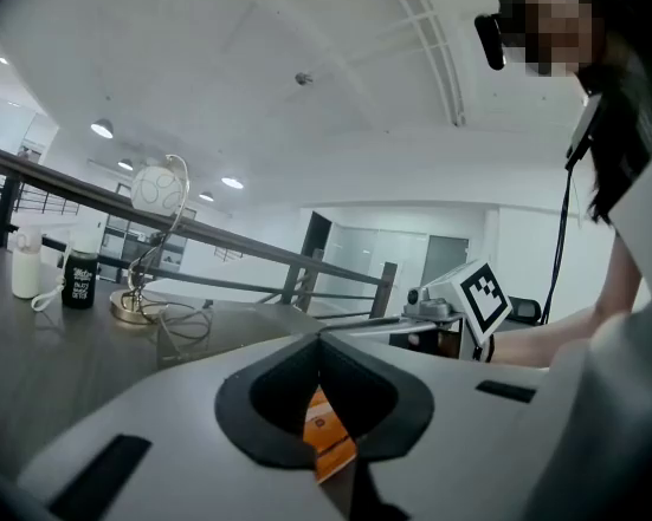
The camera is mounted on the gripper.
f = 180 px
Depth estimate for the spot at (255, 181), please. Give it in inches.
185.9 inches.
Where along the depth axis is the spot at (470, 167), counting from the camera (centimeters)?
181.6 centimeters.
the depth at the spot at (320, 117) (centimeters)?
265.1 centimeters.
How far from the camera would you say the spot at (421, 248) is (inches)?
150.5 inches.
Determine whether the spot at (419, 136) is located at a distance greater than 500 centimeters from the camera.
No.
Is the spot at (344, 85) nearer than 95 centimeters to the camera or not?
No.
